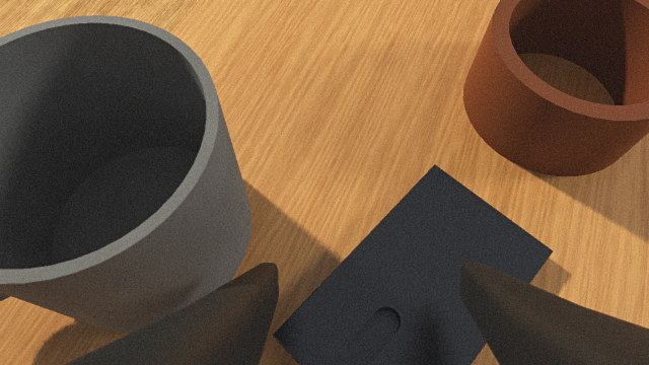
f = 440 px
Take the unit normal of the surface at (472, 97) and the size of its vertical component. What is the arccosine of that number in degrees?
90 degrees
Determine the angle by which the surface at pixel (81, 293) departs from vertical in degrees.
1 degree
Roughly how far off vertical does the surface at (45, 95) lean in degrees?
1 degree
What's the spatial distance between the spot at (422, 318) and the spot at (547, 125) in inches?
4in
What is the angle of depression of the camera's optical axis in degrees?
62 degrees
